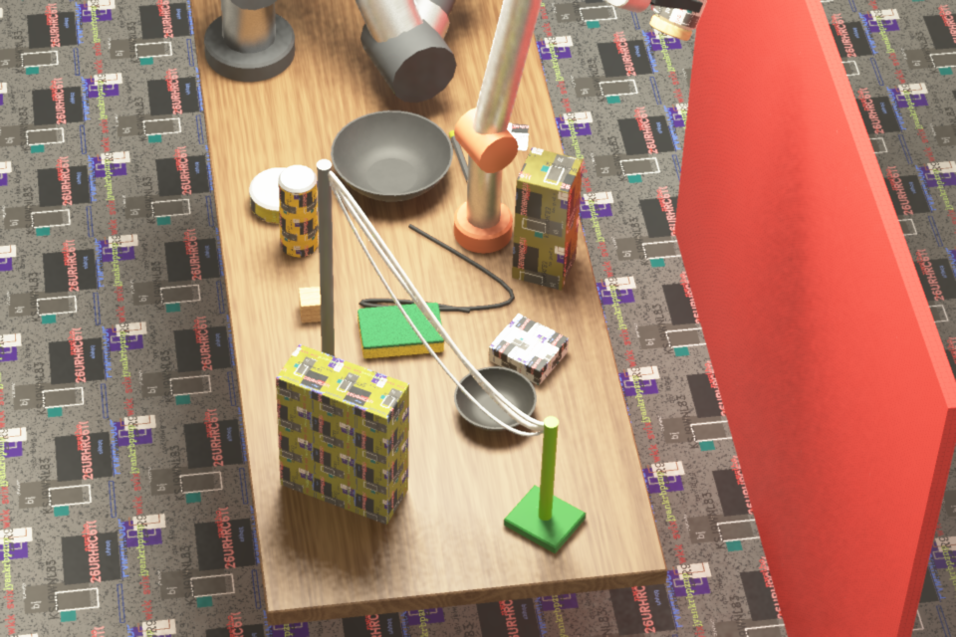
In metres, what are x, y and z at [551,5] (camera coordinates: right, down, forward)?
(0.140, -0.599, 5.382)

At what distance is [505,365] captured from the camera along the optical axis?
3776 millimetres

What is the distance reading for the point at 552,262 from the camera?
384.8 centimetres

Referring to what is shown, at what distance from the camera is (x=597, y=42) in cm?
531.3

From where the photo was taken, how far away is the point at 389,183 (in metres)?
4.012

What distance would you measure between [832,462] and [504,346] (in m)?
0.540

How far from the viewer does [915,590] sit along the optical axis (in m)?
3.653

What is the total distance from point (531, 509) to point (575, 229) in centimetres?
45.6

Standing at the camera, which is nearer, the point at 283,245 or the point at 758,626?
the point at 283,245

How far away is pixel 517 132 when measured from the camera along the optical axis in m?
4.095

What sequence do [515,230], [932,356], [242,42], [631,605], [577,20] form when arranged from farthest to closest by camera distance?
[577,20], [631,605], [242,42], [515,230], [932,356]

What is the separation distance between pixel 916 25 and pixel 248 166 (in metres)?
1.804

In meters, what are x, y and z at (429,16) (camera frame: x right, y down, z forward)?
(-0.070, -0.436, 4.063)

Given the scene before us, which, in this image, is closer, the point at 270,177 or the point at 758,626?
the point at 270,177

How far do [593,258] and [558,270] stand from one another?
3.528 ft

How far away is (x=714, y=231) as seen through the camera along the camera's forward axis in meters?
4.637

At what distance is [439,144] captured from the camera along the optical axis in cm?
402.5
